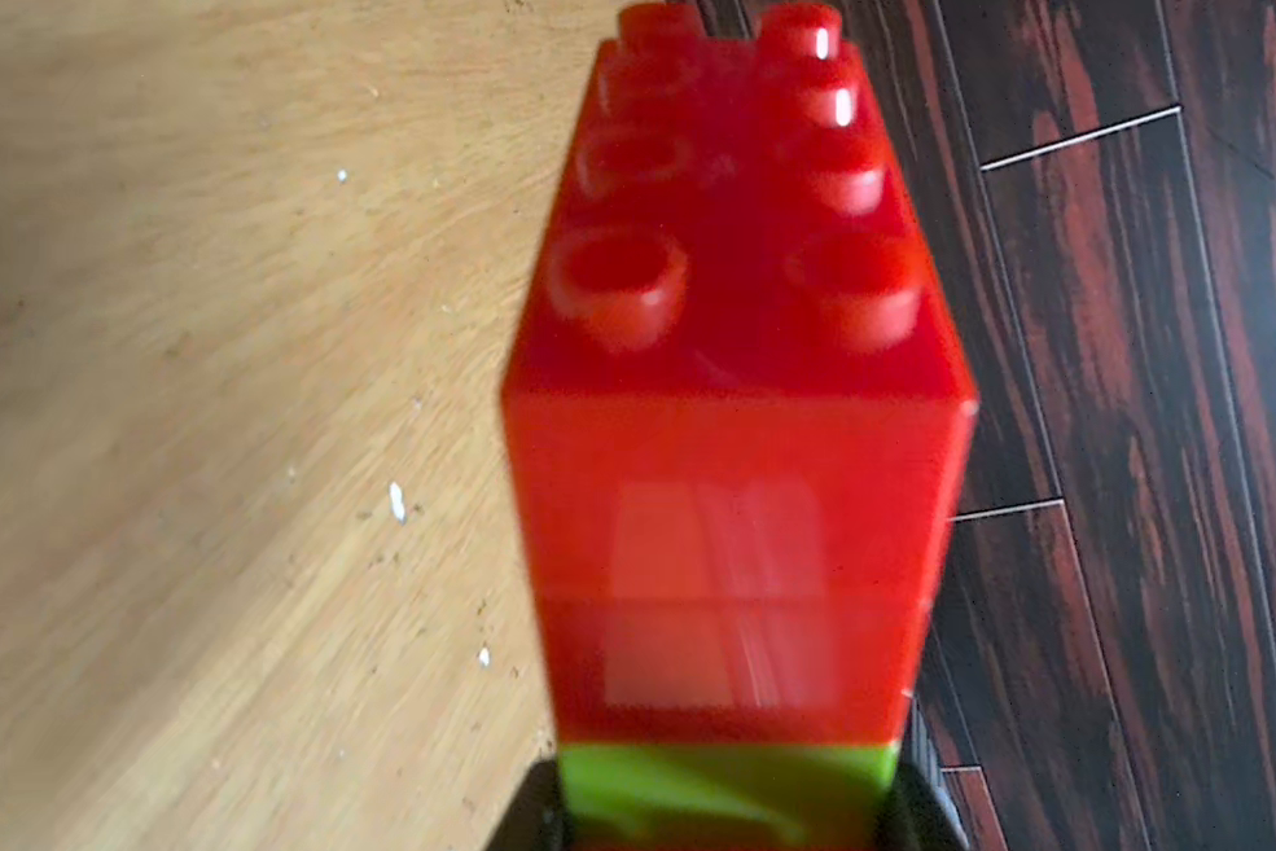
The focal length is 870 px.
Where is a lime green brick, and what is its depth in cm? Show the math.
Position in the image: (645, 794)
Opposite edges: (565, 797), (885, 795)
Apparent span = sqrt((885 - 565)^2 + (797 - 795)^2) = 320 px
Real span: about 2.9 cm
Distance from the camera = focal length * real span / apparent span = 870 * 2.9 / 320 = 7.9 cm
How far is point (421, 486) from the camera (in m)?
0.212
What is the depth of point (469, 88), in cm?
27.8
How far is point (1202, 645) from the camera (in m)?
0.601
